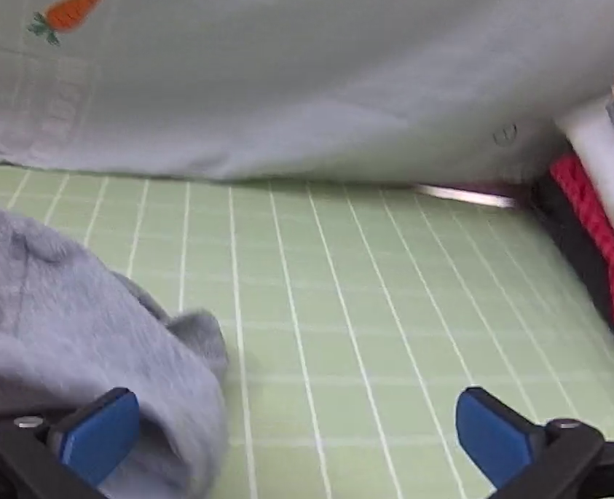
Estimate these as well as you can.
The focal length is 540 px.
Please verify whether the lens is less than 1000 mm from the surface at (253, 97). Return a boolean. true
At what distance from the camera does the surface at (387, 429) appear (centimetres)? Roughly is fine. 30
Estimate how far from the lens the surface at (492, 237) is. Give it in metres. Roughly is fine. 0.53
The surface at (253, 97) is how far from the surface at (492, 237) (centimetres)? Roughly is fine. 27
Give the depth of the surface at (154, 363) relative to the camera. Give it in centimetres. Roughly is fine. 22
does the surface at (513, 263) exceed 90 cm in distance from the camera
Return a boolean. false
